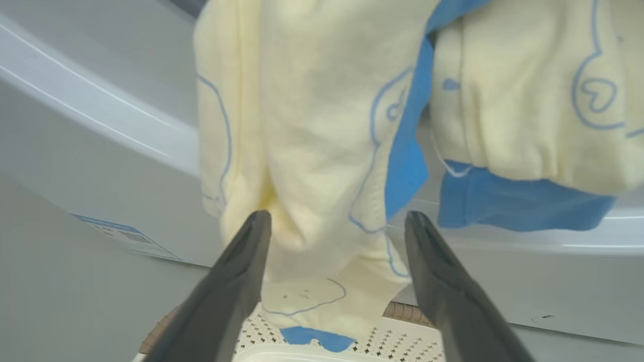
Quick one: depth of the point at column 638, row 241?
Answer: 15.4 centimetres.
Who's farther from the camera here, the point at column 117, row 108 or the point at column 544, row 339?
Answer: The point at column 544, row 339.
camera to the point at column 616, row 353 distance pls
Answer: 35.1 centimetres.
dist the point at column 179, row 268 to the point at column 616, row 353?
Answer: 48.2 centimetres.
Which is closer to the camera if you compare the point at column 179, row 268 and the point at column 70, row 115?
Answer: The point at column 70, row 115.
